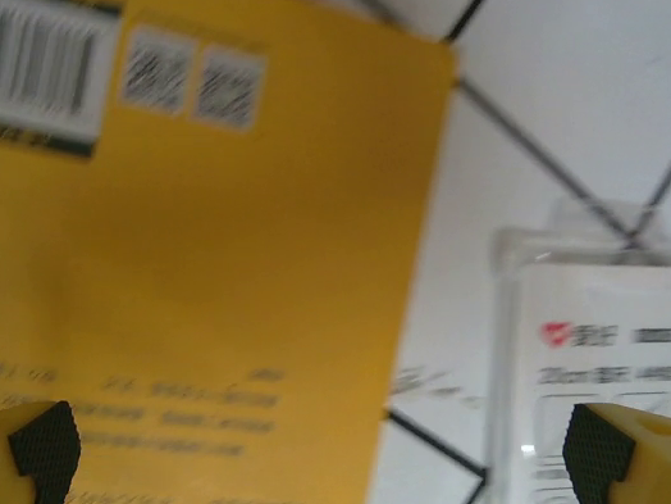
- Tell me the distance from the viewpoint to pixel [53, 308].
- 11.9 cm.
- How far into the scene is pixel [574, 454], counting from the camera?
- 9.5 cm.
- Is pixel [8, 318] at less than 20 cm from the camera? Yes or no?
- Yes.
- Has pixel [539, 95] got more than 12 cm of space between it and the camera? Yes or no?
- Yes.
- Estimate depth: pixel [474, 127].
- 16.5 cm.
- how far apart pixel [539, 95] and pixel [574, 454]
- 12.1 cm.
